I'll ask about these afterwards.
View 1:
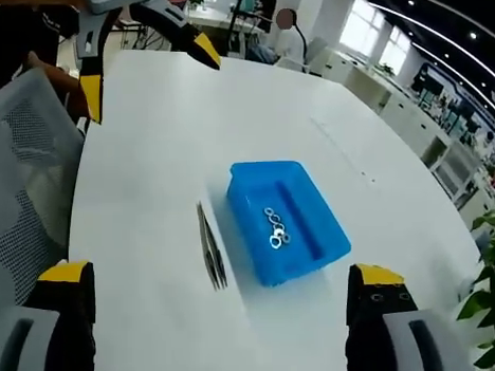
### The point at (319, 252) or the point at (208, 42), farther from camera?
The point at (319, 252).

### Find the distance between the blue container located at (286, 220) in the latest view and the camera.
About 0.336 m.

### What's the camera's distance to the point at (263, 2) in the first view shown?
About 1.831 m.

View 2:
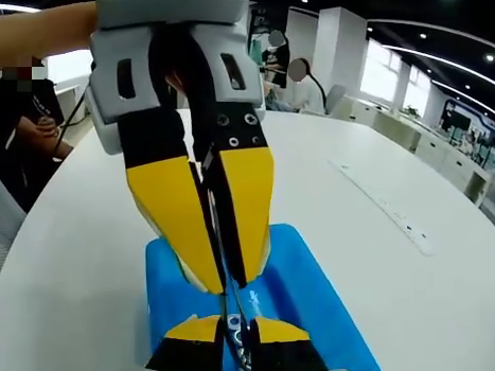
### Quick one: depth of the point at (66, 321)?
About 0.119 m.

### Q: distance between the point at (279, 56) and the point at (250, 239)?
About 2.786 m.

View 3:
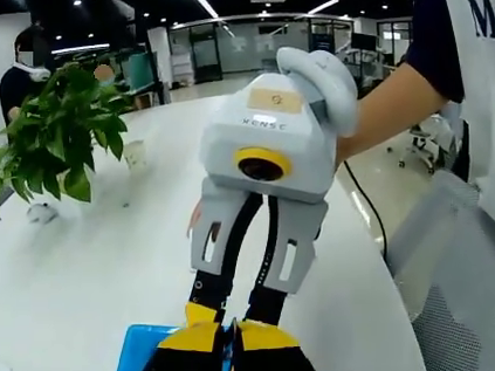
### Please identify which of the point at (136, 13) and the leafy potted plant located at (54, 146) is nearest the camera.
The leafy potted plant located at (54, 146).

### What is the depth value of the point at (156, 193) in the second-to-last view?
About 0.066 m.

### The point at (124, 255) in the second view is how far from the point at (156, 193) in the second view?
About 0.177 m.

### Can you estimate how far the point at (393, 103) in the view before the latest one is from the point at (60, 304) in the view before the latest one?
About 6.128 m.

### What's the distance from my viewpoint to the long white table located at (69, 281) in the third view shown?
About 0.326 m.

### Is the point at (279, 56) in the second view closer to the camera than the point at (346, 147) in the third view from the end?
No.

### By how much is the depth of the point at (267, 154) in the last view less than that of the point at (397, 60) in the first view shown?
4.089 m.

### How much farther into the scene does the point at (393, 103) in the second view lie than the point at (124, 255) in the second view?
About 4.230 m.

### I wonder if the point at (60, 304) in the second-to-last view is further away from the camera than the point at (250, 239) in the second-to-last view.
Yes.

